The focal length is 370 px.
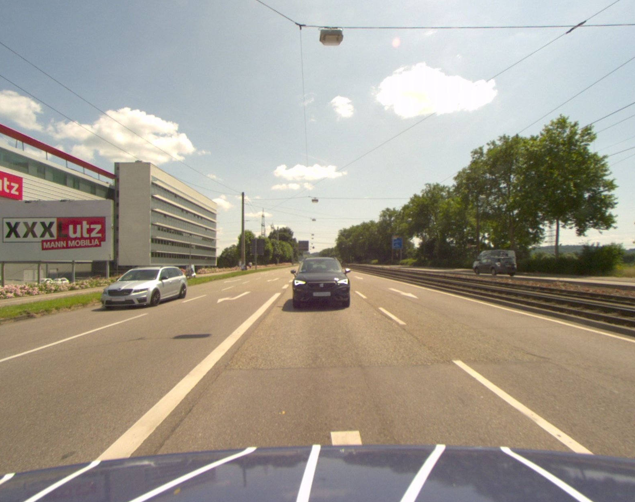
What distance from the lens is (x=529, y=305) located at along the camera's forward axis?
13692 millimetres

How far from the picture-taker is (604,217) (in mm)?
37378

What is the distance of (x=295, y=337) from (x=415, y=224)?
66858 mm

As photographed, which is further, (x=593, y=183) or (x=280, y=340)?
(x=593, y=183)

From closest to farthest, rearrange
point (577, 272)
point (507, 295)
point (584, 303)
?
1. point (584, 303)
2. point (507, 295)
3. point (577, 272)

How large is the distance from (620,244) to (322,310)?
1339 inches

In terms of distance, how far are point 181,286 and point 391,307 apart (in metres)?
8.85

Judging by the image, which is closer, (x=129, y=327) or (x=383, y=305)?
(x=129, y=327)

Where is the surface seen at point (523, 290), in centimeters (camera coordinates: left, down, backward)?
(-1008, 198, -1791)

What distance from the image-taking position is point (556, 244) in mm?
40320

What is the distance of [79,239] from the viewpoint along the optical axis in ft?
83.5

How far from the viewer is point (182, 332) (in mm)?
8622

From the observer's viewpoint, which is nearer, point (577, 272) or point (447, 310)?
point (447, 310)

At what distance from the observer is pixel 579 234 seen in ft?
138

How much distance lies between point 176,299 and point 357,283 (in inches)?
471

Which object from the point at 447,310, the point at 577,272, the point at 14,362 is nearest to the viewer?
the point at 14,362

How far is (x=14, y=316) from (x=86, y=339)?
469 cm

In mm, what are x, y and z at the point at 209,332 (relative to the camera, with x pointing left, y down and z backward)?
(2538, 1934, -8580)

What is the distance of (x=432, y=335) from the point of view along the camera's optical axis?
7.71 metres

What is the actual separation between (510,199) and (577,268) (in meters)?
14.4

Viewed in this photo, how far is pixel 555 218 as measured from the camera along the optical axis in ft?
134

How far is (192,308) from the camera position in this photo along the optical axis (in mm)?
13020

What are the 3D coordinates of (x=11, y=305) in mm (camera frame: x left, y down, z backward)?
(11737, 2120, -13992)
